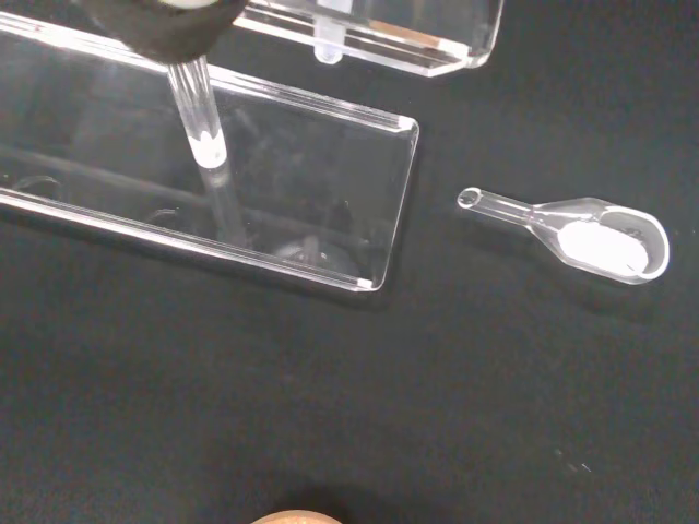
<question>Tell me the distance from the viewpoint to the point at (236, 500). Answer in centimetres. Reply in plain English.</question>
<answer>Its depth is about 29.6 centimeters.</answer>
<question>Who is nearer to the camera, the point at (641, 62) or the point at (269, 264)? Reply in plain English.</question>
<answer>I'd say the point at (269, 264).</answer>
<question>depth of the point at (64, 349)
Answer in centimetres. Reply in plain English.</question>
<answer>30.8 centimeters.</answer>
